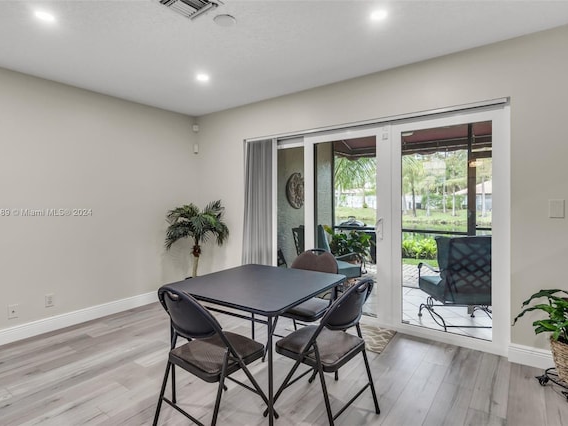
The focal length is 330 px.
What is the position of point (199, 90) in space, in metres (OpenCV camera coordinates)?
(-0.98, -1.42, 3.85)

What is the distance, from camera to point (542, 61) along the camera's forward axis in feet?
8.45

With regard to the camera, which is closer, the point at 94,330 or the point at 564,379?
the point at 564,379

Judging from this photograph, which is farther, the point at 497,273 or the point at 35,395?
the point at 497,273

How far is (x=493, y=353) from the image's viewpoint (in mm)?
2875

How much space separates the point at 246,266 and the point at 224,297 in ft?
3.40

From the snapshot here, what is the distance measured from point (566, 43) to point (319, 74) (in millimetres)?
1974

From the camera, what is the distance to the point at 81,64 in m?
3.11

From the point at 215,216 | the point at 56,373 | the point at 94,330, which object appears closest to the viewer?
the point at 56,373

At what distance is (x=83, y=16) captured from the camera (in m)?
2.33

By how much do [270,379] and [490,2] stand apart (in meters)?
2.74

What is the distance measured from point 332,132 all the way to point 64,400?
3.37m

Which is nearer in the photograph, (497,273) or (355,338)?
(355,338)

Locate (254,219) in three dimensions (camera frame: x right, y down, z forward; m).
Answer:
(-0.39, 0.09, 4.43)

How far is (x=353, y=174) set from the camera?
3.67 metres

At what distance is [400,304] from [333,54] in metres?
2.49

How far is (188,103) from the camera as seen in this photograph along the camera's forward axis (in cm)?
434

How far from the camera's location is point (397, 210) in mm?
3367

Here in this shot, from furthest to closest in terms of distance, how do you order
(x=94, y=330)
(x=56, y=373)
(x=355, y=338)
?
1. (x=94, y=330)
2. (x=56, y=373)
3. (x=355, y=338)

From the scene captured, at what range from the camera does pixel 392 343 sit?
313 cm

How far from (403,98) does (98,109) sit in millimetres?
3412

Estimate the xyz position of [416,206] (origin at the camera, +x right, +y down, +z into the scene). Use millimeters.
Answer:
(1313, -65, 3293)

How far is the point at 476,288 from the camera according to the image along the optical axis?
303cm
